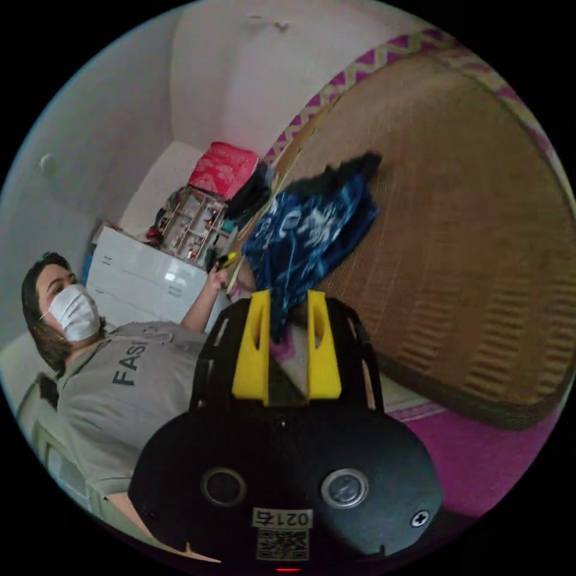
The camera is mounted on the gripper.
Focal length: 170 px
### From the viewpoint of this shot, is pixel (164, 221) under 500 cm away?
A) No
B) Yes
B

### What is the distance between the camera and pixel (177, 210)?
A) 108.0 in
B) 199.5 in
A

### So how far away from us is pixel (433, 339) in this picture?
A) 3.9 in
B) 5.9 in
B

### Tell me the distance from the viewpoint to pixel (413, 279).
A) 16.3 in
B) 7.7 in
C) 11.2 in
B

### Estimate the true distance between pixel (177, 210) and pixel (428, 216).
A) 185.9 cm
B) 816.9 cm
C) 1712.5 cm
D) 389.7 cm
D

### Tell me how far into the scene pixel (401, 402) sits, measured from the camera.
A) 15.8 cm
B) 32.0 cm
A

